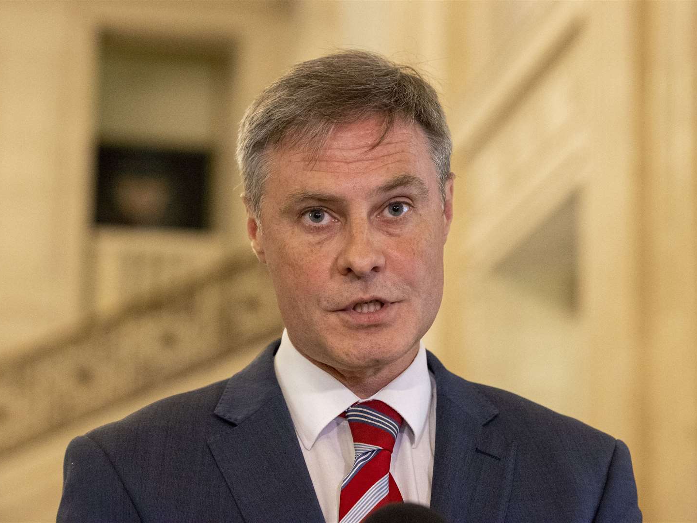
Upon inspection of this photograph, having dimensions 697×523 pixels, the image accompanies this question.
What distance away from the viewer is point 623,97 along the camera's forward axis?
29.4 ft

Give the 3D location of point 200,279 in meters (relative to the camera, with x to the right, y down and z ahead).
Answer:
(-1.64, 0.20, 21.12)

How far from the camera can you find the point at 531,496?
3.47 meters

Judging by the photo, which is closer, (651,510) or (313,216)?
(313,216)

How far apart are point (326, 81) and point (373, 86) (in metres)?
0.09

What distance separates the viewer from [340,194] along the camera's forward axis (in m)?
3.39

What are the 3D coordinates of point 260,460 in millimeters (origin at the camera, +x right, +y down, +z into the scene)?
(-159, 361, 3465)

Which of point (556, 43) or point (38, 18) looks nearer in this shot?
point (556, 43)

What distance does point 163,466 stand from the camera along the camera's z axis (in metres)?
3.42

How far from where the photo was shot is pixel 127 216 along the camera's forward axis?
76.8 feet

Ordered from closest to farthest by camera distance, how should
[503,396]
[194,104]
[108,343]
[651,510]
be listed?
[503,396] → [651,510] → [108,343] → [194,104]

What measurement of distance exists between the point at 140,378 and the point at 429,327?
16.6 m

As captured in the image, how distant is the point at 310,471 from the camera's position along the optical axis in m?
3.60

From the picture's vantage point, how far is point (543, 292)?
14.7m

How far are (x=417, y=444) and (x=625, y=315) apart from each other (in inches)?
195

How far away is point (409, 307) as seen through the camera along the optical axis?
11.2 ft

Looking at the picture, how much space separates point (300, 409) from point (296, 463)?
0.82 ft

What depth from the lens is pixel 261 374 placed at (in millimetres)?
3839

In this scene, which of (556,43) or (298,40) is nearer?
(556,43)

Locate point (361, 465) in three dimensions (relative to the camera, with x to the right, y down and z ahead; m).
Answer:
(0.02, 0.37, 3.44)

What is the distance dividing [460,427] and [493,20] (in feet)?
34.4

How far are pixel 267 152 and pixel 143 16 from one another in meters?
19.3

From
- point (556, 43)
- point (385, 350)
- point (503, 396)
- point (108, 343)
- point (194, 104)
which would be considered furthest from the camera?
point (194, 104)
